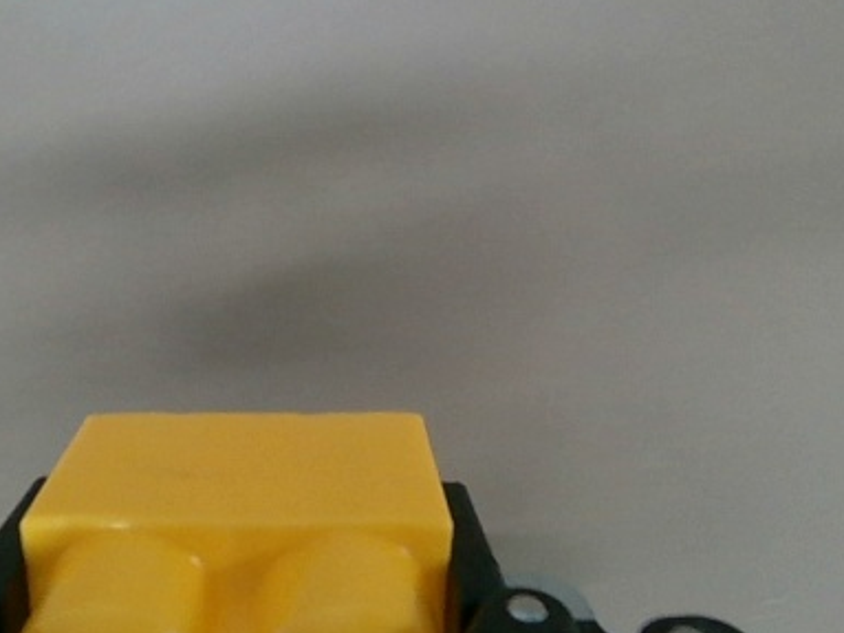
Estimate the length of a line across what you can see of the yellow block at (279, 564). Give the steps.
Actual size ≈ 6.3 cm
Edges: (27, 564), (446, 564)
Size in the image = 446 - 27 = 419 px
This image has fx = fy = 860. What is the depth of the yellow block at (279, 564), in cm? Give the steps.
Depth = focal length * actual size / size in the image = 860 * 6.3 / 419 = 12.9 cm
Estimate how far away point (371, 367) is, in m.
0.357
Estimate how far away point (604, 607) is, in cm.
39.7
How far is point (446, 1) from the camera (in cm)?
32.1
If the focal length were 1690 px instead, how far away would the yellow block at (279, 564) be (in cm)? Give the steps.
Depth = focal length * actual size / size in the image = 1690 * 6.3 / 419 = 25.4 cm
